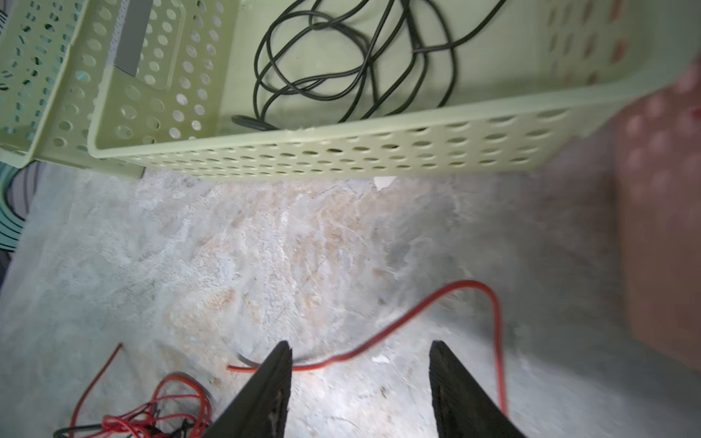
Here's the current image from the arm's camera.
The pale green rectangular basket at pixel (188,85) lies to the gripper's left.
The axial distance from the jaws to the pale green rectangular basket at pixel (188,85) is 18.4 centimeters.
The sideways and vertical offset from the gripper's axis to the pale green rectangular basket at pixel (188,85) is 15.5 centimeters left and 8.8 centimeters up.
